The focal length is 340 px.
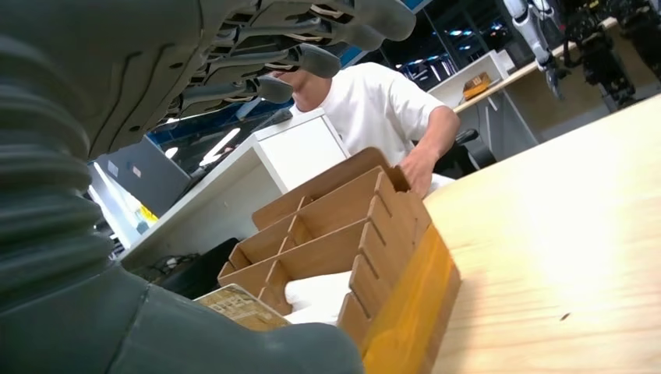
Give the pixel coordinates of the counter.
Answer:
(561, 234)

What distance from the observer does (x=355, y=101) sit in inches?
34.00
